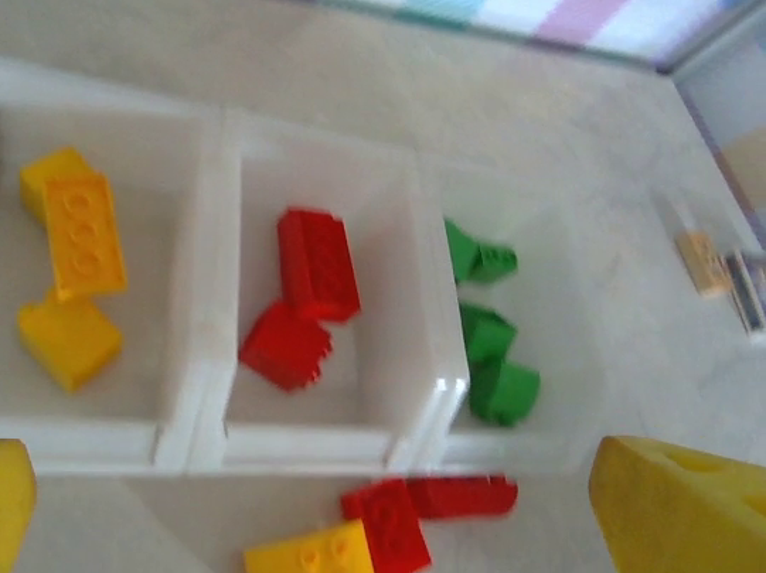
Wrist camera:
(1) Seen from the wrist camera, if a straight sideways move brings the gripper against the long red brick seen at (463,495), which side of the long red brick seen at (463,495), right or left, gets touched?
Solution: Left.
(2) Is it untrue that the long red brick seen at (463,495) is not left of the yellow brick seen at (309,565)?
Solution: No.
